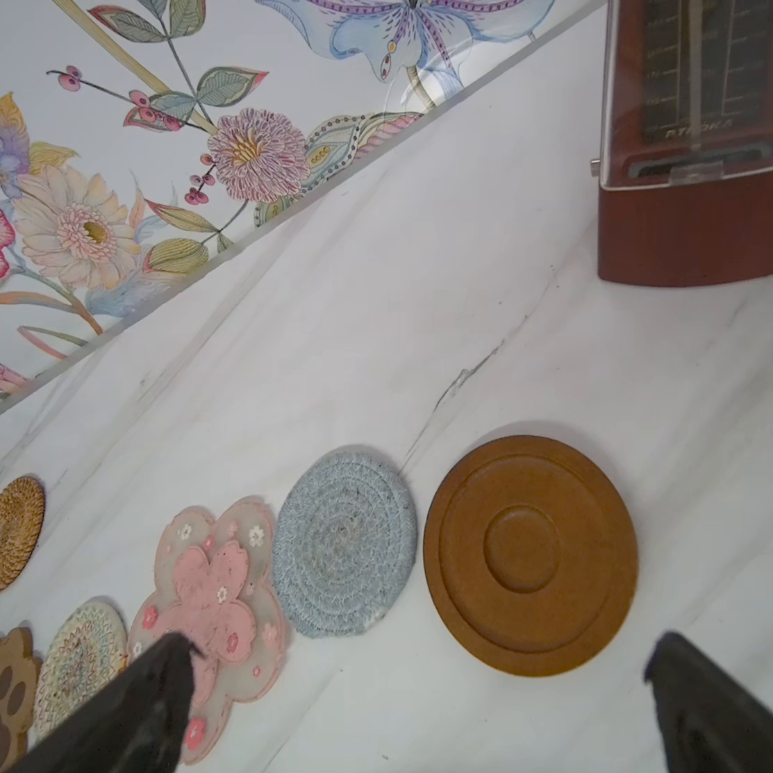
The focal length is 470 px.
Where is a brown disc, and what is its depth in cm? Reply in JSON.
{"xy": [528, 528], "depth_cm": 24.1}
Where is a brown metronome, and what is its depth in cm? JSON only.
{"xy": [713, 64], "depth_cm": 17.0}
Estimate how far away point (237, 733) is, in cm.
28.8
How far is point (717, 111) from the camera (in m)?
0.183
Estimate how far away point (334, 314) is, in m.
0.364
